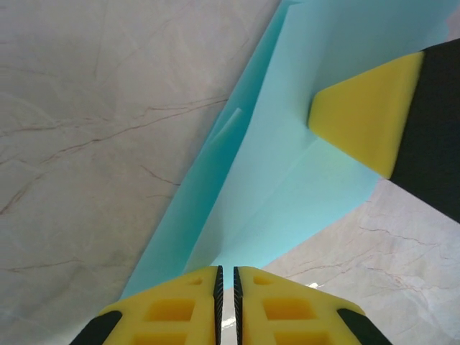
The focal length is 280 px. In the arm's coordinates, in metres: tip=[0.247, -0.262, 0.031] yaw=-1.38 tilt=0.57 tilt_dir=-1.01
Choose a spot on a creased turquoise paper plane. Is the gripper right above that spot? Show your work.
Creased turquoise paper plane: pixel (264, 185)
Where the gripper would land: (208, 260)
Error right in the picture ≈ 0.023 m
Error up in the picture ≈ 0.025 m
Picture right, in the arm's axes = (cos(yaw), sin(yaw)) = (cos(-1.38), sin(-1.38)) = (0.190, -0.982)
Picture up, in the arm's axes = (-sin(yaw), cos(yaw)) = (0.982, 0.190)
Move = error right * picture right + error up * picture up = 0.023 * (0.190, -0.982) + 0.025 * (0.982, 0.190) = (0.029, -0.018) m
Goal = tip + move = (0.247, -0.262) + (0.029, -0.018) = (0.276, -0.280) m
Length of the move = sqrt(0.029^2 + (-0.018)^2) = 0.034 m
Lined up (within 0.02 m)? 0.034 >= 0.02, so no
